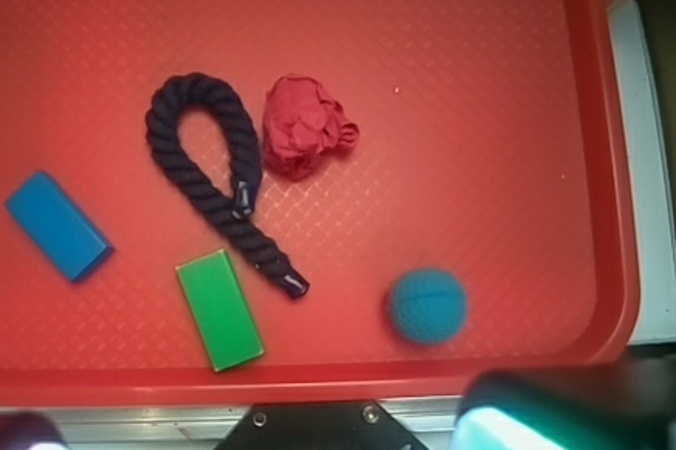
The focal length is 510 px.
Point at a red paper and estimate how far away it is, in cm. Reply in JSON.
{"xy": [306, 126], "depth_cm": 28.2}
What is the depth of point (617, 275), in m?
0.28
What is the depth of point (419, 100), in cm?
29.8
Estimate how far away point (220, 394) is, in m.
0.27
